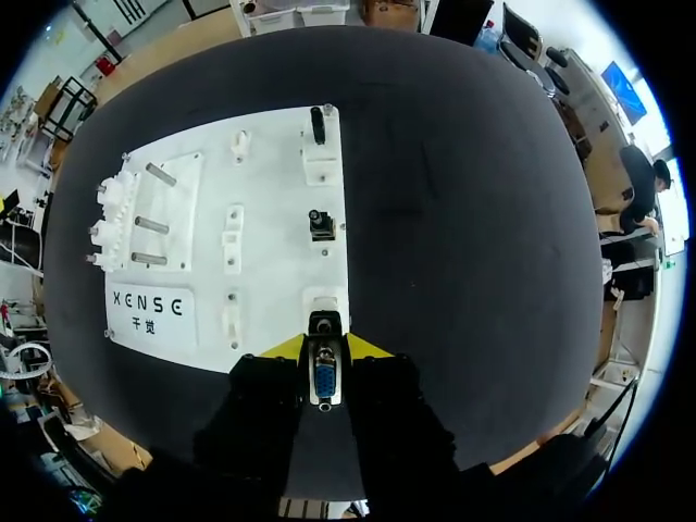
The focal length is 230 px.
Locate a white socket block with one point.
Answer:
(324,300)

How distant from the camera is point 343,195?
18.5cm

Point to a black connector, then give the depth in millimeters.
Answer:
(321,225), 156 millimeters

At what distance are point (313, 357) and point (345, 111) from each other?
0.23 metres

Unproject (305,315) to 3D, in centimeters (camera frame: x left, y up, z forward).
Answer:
(2.3, -4.9, 17.5)

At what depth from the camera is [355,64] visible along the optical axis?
218 mm

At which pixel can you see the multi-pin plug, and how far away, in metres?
(323,381), 0.087 metres

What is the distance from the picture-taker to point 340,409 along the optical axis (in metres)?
0.17

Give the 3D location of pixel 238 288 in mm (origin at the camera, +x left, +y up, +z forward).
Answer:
(80, -29, 178)

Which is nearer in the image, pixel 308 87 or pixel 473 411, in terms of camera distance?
pixel 473 411

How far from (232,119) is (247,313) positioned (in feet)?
0.66

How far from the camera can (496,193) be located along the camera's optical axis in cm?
19.5

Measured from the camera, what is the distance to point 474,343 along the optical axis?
6.97 inches

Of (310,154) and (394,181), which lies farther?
(394,181)

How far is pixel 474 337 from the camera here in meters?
0.18

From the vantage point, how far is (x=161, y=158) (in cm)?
19.6

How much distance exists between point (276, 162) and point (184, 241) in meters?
0.11

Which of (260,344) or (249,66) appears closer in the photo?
(260,344)

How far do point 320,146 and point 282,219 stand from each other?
6.7 centimetres

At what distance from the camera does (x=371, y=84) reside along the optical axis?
0.21 metres
